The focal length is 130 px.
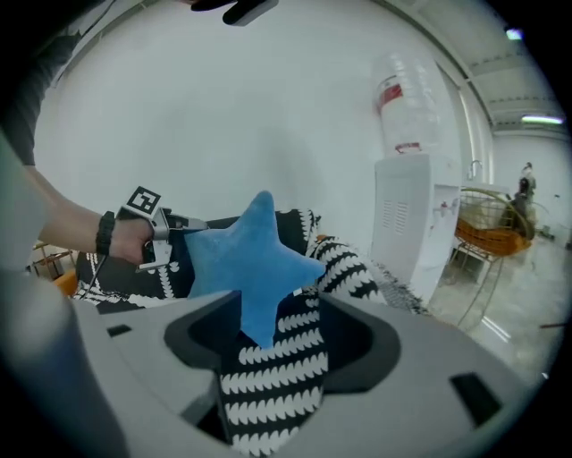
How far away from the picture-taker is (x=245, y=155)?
456 mm

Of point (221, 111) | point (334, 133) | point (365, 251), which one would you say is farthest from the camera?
point (365, 251)

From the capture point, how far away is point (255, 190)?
49.3 cm

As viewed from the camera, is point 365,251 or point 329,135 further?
point 365,251

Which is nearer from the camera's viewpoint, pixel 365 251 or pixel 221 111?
pixel 221 111

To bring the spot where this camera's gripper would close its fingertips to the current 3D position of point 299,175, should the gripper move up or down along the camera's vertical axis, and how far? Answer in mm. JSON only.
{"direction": "up", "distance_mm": 257}

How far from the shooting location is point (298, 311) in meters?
0.361

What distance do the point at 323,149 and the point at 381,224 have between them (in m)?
0.421

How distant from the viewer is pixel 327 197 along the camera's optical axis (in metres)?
0.530

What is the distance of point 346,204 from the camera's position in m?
0.547

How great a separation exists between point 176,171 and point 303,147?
19.88 inches

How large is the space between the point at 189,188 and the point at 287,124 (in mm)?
446

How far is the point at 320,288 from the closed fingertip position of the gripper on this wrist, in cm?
31.8

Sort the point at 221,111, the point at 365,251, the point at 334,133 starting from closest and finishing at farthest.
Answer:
the point at 221,111
the point at 334,133
the point at 365,251

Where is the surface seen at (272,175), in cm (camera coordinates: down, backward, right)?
(-19.8, -48.7, -2.4)

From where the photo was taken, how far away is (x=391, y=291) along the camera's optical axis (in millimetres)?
190

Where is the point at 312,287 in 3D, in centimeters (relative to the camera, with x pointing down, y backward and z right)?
(21.2, -46.0, 12.2)

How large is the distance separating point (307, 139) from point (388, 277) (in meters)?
0.517

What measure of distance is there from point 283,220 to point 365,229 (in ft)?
1.365

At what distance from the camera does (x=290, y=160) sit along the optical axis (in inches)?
18.84

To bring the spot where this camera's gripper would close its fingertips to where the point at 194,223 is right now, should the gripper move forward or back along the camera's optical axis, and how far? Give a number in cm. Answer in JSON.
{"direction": "forward", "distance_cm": 16.3}

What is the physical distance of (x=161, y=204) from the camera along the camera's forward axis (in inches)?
18.11

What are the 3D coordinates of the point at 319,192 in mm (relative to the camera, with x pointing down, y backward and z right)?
(-145, -522, 164)

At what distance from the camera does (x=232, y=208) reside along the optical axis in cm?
50.2

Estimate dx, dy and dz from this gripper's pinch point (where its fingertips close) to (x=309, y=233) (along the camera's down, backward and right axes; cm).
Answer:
(-3.5, -36.8, 11.7)

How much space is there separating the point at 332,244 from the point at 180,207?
584mm
